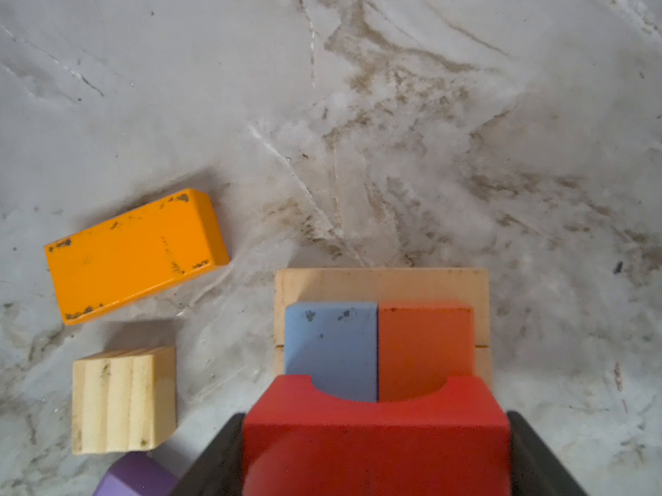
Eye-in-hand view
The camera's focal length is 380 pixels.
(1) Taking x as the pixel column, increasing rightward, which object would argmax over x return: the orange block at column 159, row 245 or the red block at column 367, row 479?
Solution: The red block.
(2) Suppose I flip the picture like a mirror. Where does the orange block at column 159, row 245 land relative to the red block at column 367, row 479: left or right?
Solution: Right.
